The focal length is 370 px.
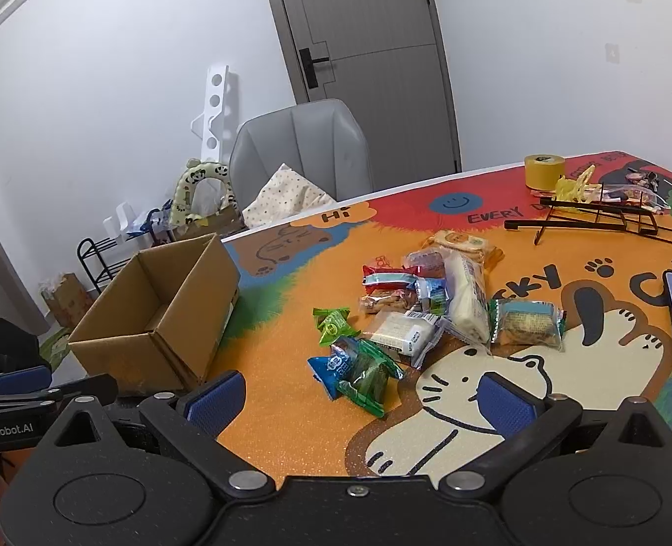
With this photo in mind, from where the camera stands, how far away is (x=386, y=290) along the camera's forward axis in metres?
0.420

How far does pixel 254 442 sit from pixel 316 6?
6.678ft

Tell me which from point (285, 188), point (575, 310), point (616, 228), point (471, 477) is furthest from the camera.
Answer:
point (285, 188)

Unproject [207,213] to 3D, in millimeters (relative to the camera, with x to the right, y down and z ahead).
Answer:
(-662, -311, 1820)

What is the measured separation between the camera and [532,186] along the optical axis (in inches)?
23.14

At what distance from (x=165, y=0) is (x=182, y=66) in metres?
0.442

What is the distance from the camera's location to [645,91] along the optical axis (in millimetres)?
564

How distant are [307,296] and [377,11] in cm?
186.8

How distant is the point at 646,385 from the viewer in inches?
9.11

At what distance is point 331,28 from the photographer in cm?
167.7

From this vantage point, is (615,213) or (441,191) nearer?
(615,213)

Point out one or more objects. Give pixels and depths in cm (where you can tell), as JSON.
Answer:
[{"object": "black wire rack", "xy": [590, 216]}, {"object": "tape roll", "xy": [543, 169], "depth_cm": 55.6}]

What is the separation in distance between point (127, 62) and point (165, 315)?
2065 millimetres

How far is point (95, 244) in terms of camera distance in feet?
7.043

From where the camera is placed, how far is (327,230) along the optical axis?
636 millimetres

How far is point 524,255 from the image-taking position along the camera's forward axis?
1.434 ft

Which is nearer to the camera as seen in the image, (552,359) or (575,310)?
(552,359)

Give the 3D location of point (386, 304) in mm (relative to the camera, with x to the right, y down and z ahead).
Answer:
(56, 35, 410)
